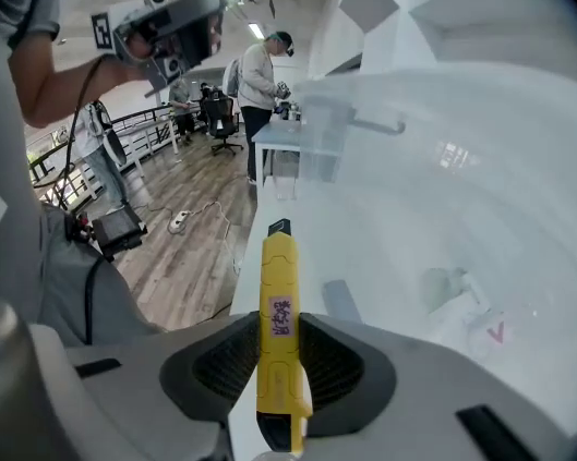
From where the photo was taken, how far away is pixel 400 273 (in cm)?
31.5

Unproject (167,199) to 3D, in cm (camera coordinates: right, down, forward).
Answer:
(-144.7, -38.4, 168.3)

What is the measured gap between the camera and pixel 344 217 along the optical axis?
1.439 feet

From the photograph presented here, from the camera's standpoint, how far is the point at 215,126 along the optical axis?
8.030ft

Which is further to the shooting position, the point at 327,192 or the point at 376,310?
the point at 327,192

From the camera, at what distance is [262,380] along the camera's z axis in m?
0.086

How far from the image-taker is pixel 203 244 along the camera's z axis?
1268 mm

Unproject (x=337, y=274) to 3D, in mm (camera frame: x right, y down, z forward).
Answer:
(96, 84, 309)

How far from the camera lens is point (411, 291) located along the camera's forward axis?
28.1cm

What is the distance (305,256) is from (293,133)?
4.106 ft

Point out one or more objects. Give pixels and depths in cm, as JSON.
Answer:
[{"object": "yellow utility knife", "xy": [277, 317], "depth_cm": 10.3}]

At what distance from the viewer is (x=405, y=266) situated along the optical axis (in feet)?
1.069

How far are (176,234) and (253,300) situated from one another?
1423 millimetres

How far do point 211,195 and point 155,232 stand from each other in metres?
0.748

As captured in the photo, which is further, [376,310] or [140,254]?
[140,254]

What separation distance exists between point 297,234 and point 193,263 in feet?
3.541

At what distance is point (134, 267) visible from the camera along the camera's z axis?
1.012m

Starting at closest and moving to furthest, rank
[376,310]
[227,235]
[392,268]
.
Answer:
[376,310] < [392,268] < [227,235]
